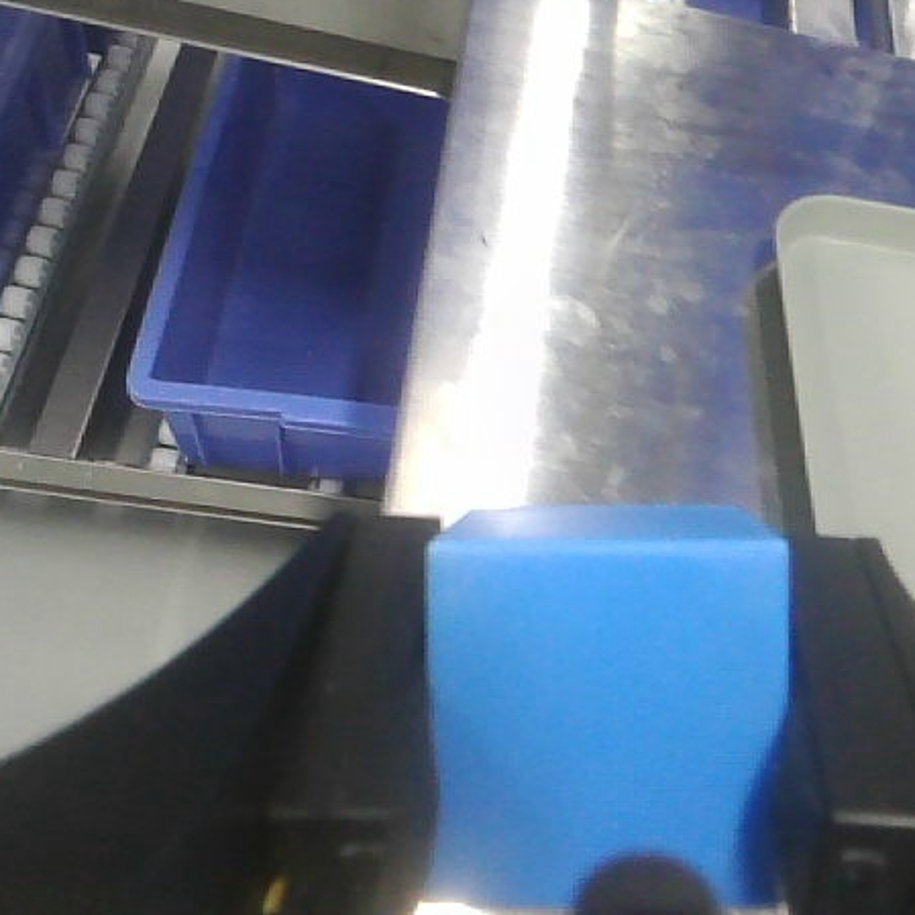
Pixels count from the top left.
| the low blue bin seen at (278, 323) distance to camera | 1.029 m |
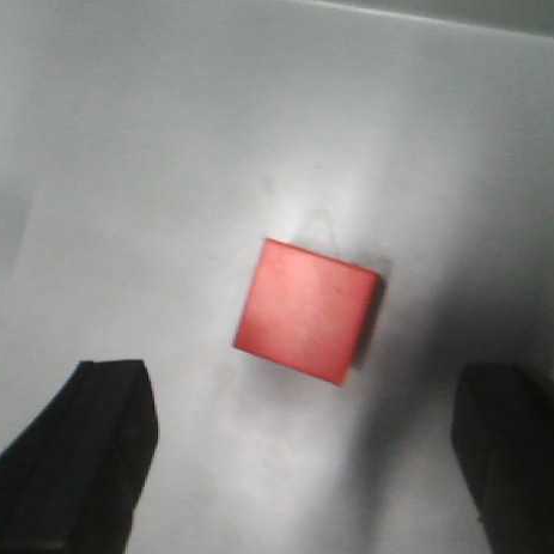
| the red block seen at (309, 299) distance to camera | 0.175 m |
